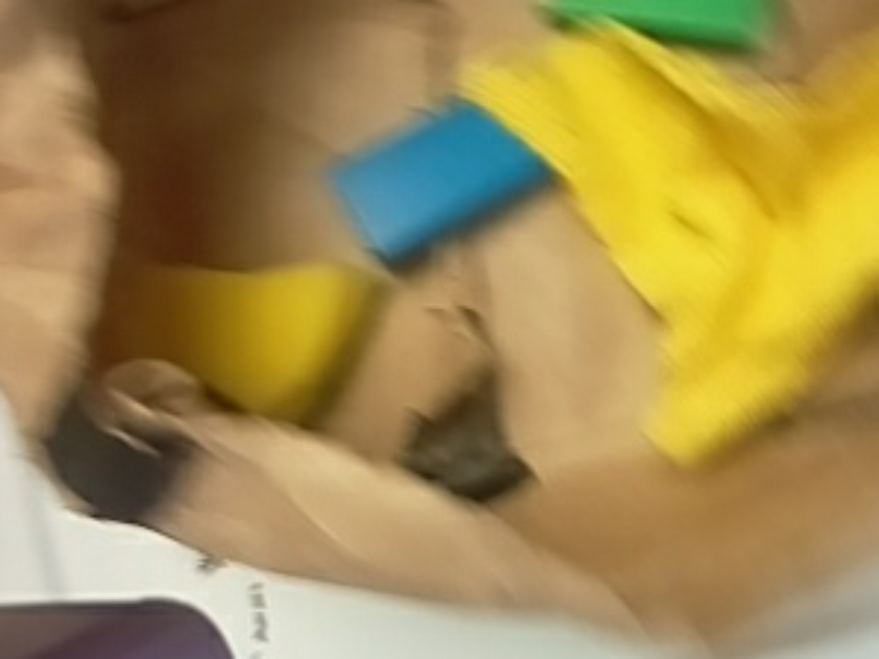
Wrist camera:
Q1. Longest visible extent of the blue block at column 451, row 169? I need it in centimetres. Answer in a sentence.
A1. That's around 5.1 centimeters.

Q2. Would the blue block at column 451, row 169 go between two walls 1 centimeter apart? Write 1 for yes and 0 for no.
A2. 0

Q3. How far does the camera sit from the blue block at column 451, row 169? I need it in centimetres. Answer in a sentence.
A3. I'd say 27.1 centimeters.

